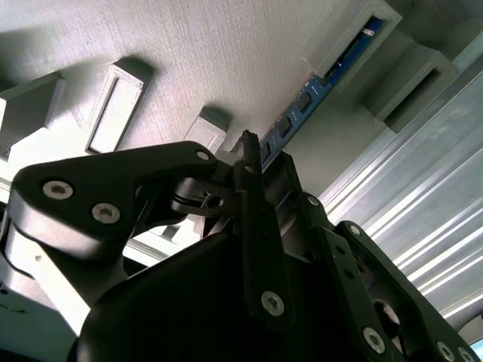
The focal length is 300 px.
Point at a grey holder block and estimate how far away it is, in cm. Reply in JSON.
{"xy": [423, 72], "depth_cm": 12.6}
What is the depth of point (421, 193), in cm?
19.2
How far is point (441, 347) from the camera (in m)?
0.080
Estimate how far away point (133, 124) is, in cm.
16.7
